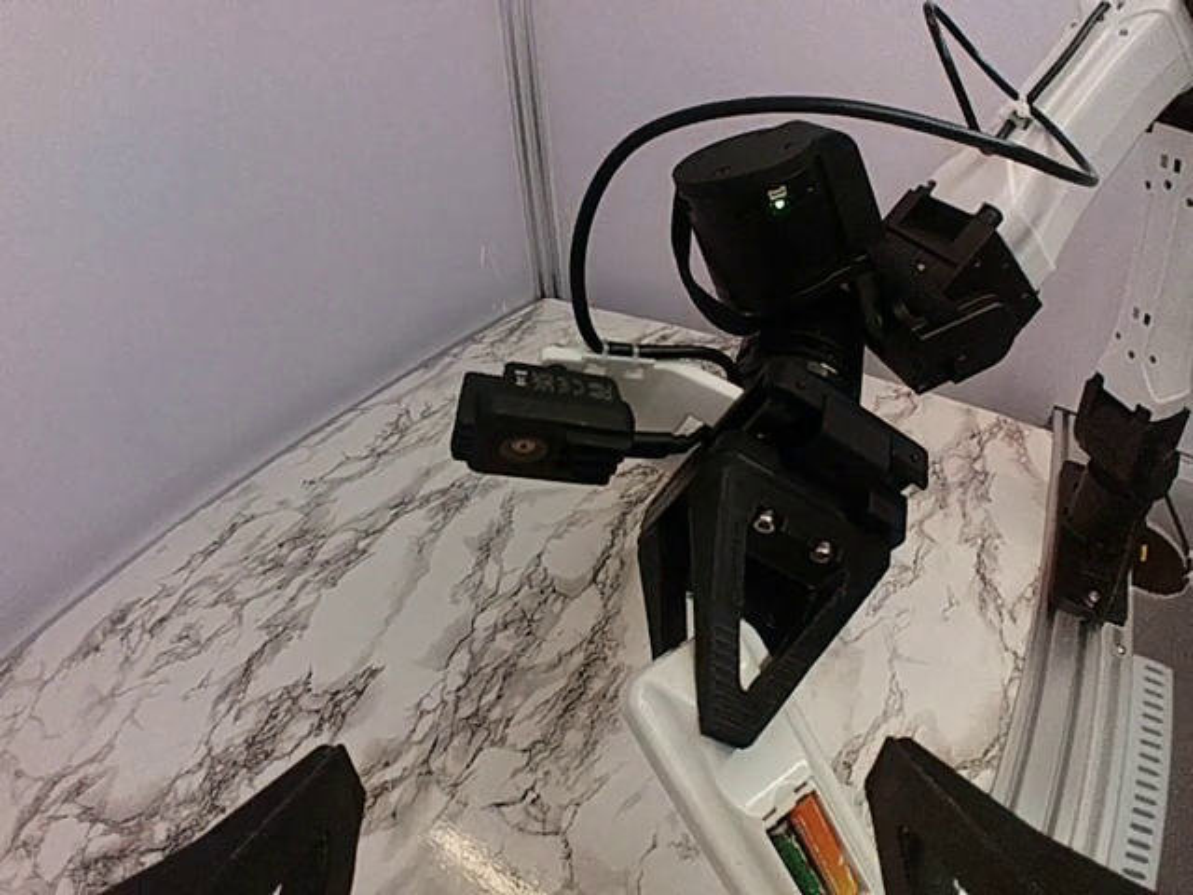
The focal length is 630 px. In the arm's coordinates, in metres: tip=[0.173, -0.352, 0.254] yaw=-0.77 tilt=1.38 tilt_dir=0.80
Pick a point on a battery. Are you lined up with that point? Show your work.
Battery: pixel (785, 839)
Where the gripper would land, going straight down: below the image
Error right in the image ≈ 0.045 m
Error up in the image ≈ 0.018 m
Image right, in the arm's axes = (cos(yaw), sin(yaw)) = (cos(-0.77), sin(-0.77)) = (0.718, -0.696)
Image up, in the arm's axes = (-sin(yaw), cos(yaw)) = (0.696, 0.718)
Move = error right * image right + error up * image up = 0.045 * (0.718, -0.696) + 0.018 * (0.696, 0.718) = (0.045, -0.018) m
Target = tip + move = (0.173, -0.352) + (0.045, -0.018) = (0.218, -0.370) m
Distance to move = sqrt(0.045^2 + (-0.018)^2) = 0.048 m
Lined up (within 0.02 m)? 0.048 >= 0.02, so no
